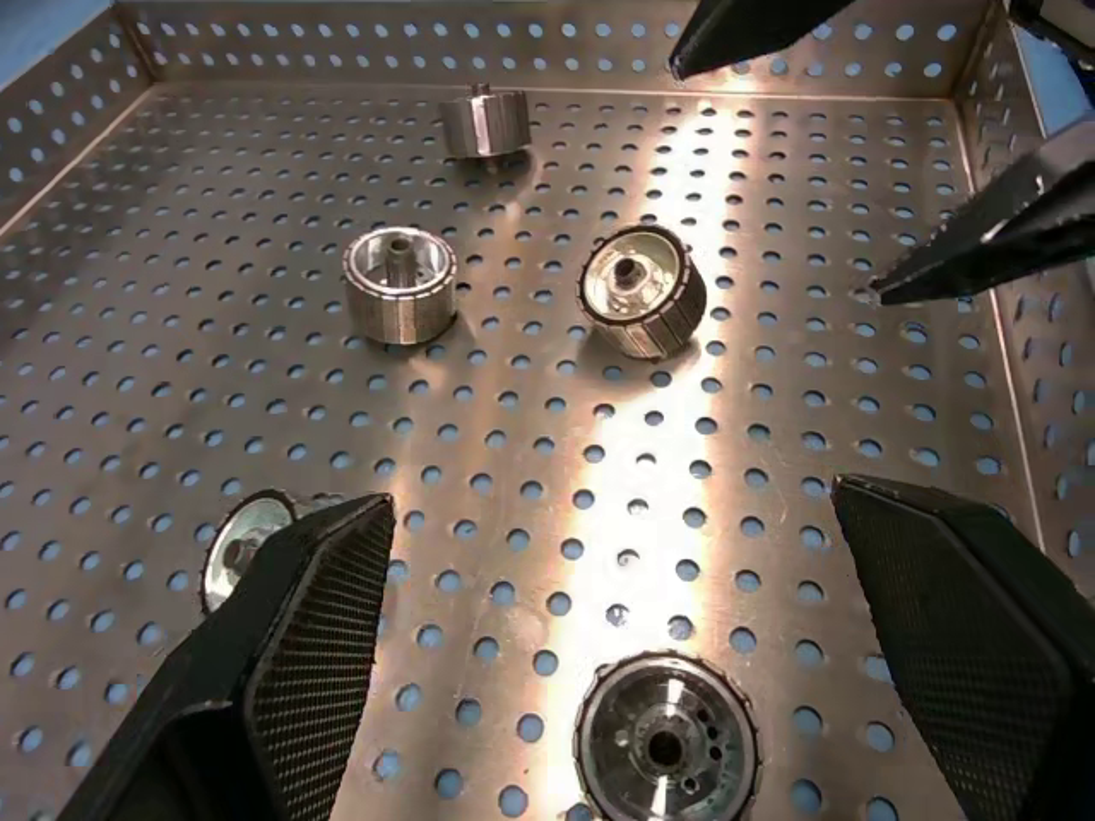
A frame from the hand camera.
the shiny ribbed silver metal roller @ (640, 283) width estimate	49 mm.
